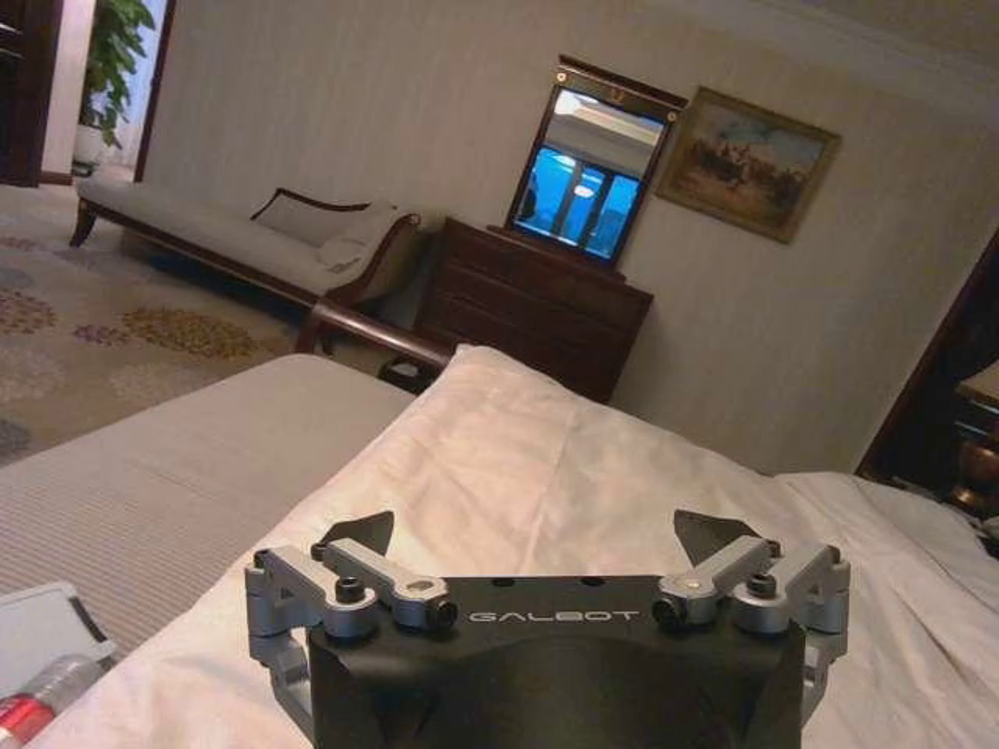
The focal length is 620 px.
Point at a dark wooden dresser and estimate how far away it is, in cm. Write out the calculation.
Location: (508, 295)
Edge pixels: (435, 273), (631, 346)
Apparent span = sqrt((631 - 435)**2 + (346 - 273)**2) = 209 px
Real span ~ 110.4 cm
Depth = focal length * real span / apparent span = 620 * 110.4 / 209 = 327.5 cm
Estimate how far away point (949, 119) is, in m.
3.202
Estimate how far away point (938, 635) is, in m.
1.096
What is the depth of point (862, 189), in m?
3.338
